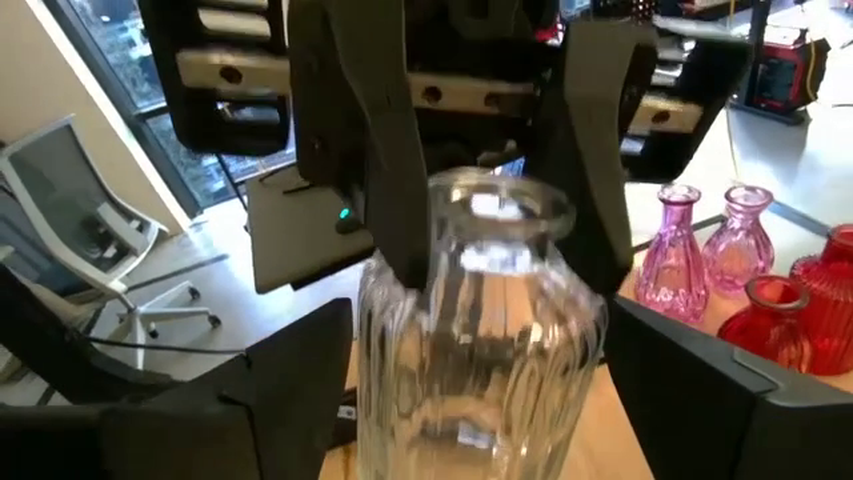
Sideways distance, fingertips to the red vase seen at (821, 271)?
[A] 284 mm left [B] 284 mm right
[B] 284 mm right
In gripper-forward terms, how far away is the red vase seen at (821, 271) from the tips?
[A] 203 mm [B] 131 mm [C] 316 mm [D] 491 mm
[A] 203 mm
Distance the end effector must still advance to come level with the pink vase seen at (739, 255)?
[A] 297 mm [B] 171 mm
[A] 297 mm
Compute the lateral displacement of the pink vase seen at (739, 255) from the center of the fingertips.
[A] 289 mm right [B] 289 mm left
[A] 289 mm right
